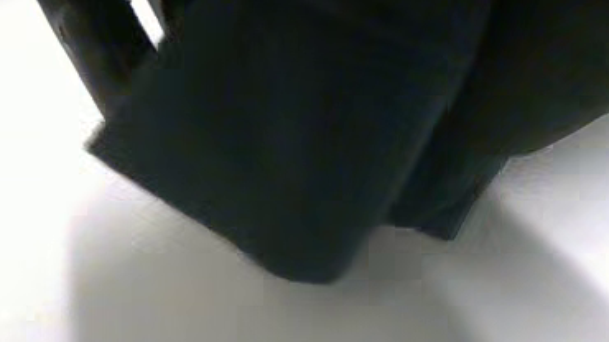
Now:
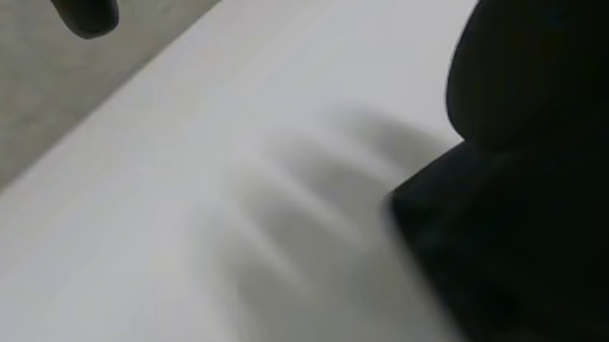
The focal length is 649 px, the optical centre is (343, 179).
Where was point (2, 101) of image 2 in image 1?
out of view
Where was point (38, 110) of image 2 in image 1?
out of view
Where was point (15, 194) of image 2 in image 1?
out of view
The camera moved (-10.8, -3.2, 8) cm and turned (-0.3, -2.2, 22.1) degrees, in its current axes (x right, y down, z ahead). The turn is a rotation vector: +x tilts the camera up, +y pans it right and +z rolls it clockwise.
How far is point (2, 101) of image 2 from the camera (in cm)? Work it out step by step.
Same point in image 1: out of view, so can't triangulate
Depth by eye: about 49.9 cm
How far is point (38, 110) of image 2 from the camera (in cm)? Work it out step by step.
Same point in image 1: out of view, so can't triangulate
Depth by eye: about 51.3 cm
